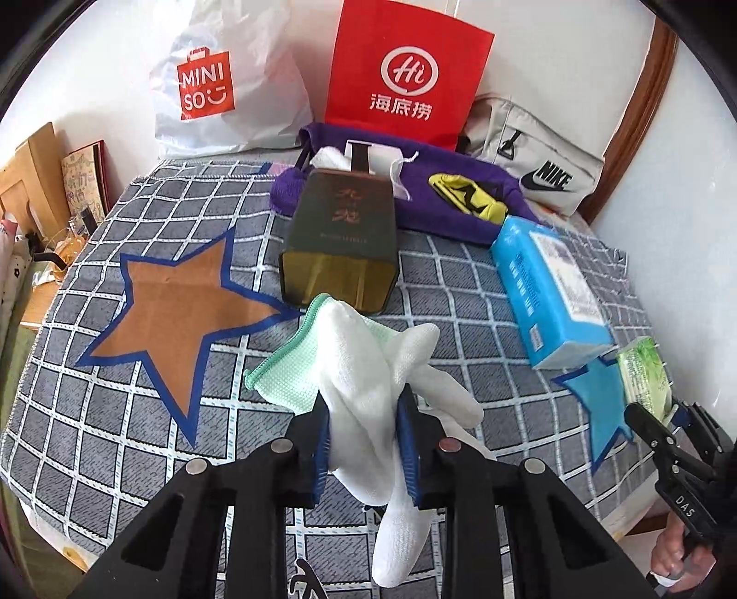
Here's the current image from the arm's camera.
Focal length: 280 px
Need to know the nearer one: the point at x=448, y=105 or the point at x=500, y=454.
Answer: the point at x=500, y=454
distance camera the point at x=349, y=131
[millimetres]
Answer: 373 mm
between the point at x=339, y=338 and the point at x=316, y=452 which is further from camera
Answer: the point at x=339, y=338
What depth would a depth sensor at the camera report for the point at x=406, y=313? [millimetres]
Answer: 236 mm
Estimate how far from the lens the point at x=369, y=535 is. [millimetres]
Answer: 136 mm
Could you tell me how far apart the point at x=349, y=131 and the point at x=339, y=338 really are? [millimetres]
Answer: 401 mm
